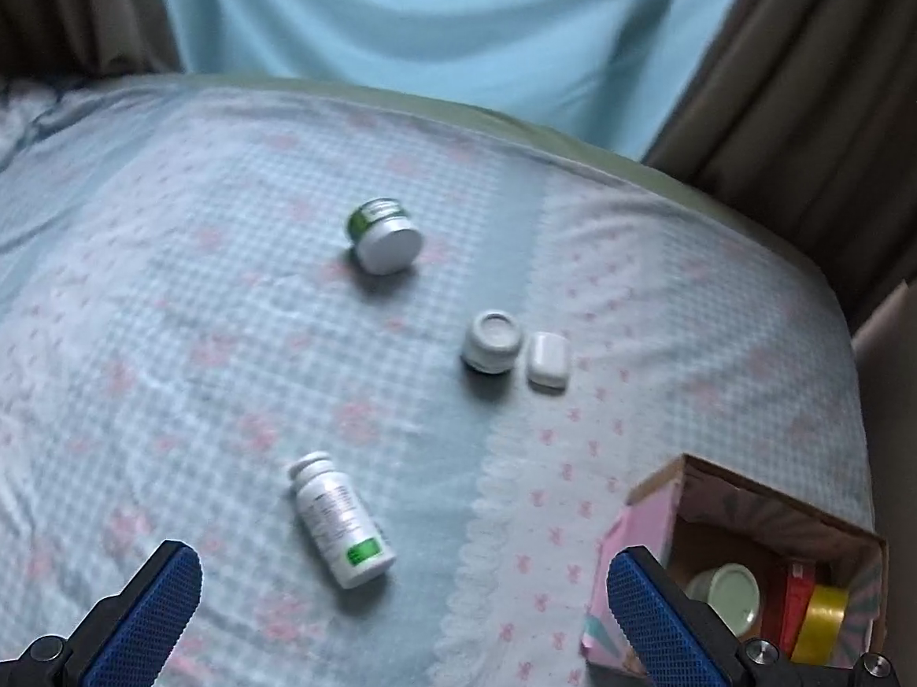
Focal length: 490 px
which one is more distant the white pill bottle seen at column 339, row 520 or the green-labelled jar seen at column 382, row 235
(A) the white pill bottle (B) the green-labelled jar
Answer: (B) the green-labelled jar
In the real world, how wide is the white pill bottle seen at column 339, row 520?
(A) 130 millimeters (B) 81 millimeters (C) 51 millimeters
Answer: (C) 51 millimeters
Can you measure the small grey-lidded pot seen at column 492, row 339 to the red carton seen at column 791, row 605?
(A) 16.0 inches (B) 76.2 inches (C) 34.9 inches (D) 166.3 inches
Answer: (A) 16.0 inches
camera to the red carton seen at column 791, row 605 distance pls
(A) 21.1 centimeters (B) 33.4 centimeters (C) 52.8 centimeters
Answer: (B) 33.4 centimeters
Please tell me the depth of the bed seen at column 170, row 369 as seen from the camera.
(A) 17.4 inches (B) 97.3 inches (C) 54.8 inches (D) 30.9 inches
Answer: (A) 17.4 inches
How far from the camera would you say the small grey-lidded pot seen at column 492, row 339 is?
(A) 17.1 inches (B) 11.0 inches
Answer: (A) 17.1 inches
